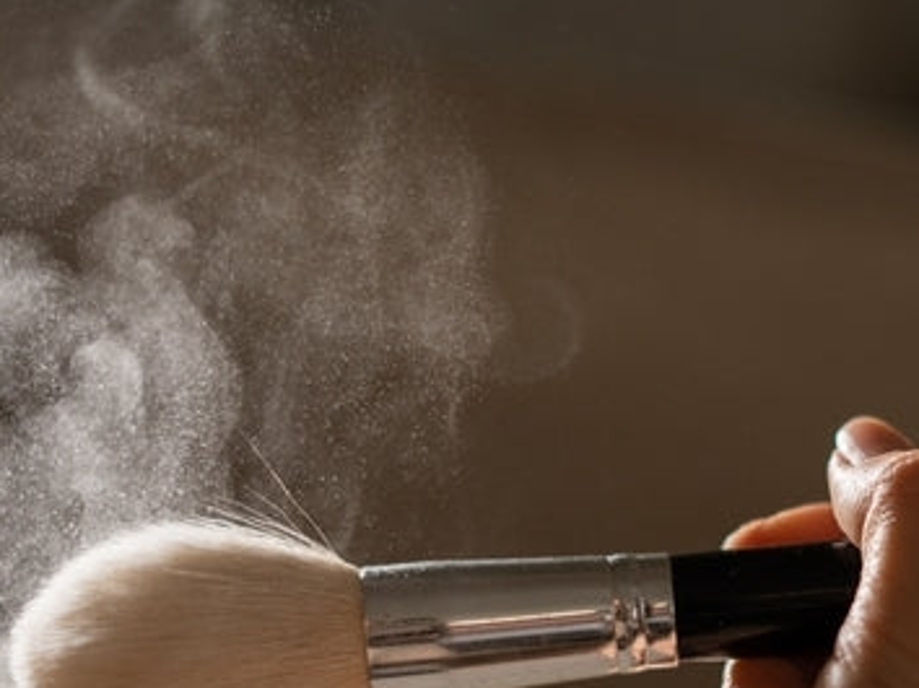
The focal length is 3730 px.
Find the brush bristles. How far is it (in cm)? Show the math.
Pixel: (196, 652)
Endpoints: (14, 665), (362, 639)
Size in pixels = √((362 − 14)² + (665 − 639)²) = 349 px
Physical size ≈ 4.9 cm
Depth = focal length × physical size / size in pixels = 3730 × 4.9 / 349 = 52.4 cm
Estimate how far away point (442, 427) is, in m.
0.56
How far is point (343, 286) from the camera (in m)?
0.55
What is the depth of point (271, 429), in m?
0.56
